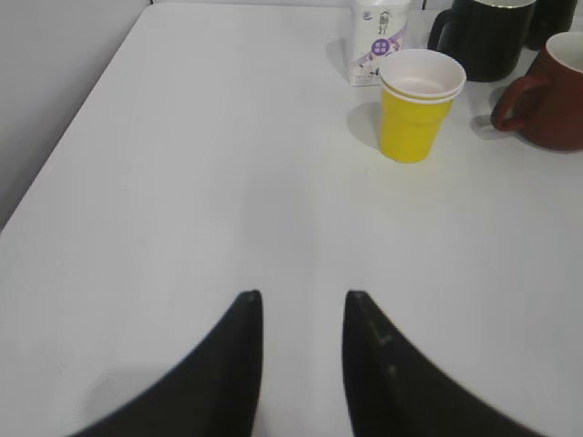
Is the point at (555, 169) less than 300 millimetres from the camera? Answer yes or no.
no

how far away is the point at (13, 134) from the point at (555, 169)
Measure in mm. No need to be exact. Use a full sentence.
The straight-line distance between the point at (555, 169) and the point at (13, 134) is 514 millimetres.

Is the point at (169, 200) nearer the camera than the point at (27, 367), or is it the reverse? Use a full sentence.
Weighing the point at (169, 200) against the point at (27, 367) for camera distance, the nearer is the point at (27, 367).

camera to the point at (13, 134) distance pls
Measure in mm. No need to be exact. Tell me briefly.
The point at (13, 134) is at a depth of 438 millimetres.

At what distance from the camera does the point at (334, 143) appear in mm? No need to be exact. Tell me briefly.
The point at (334, 143) is at a depth of 443 millimetres.

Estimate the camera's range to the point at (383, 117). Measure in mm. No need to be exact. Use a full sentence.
The camera is separated from the point at (383, 117) by 406 millimetres.

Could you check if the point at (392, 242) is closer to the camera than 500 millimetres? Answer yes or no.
yes

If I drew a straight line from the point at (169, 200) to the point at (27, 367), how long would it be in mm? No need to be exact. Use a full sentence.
Taking depth into account, the point at (169, 200) and the point at (27, 367) are 160 millimetres apart.

